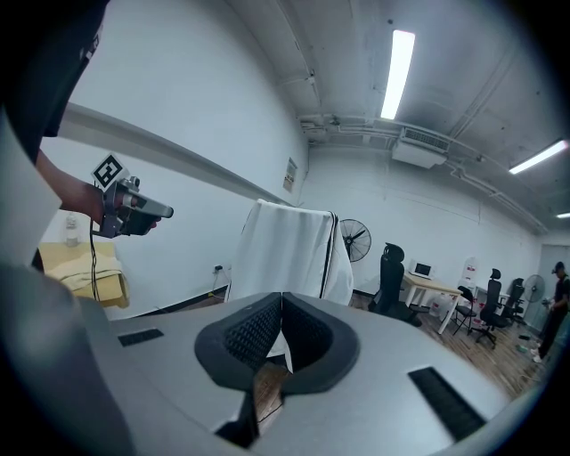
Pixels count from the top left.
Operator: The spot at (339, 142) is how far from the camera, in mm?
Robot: Approximately 2689 millimetres.
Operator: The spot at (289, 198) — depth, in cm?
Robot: Approximately 260.7 centimetres.
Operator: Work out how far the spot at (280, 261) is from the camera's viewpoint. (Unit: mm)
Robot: Approximately 391 millimetres.
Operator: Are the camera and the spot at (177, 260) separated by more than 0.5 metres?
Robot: Yes.
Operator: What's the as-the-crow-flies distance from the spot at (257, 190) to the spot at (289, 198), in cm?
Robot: Approximately 85.7 centimetres.
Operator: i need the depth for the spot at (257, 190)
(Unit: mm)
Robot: Approximately 1906 millimetres.
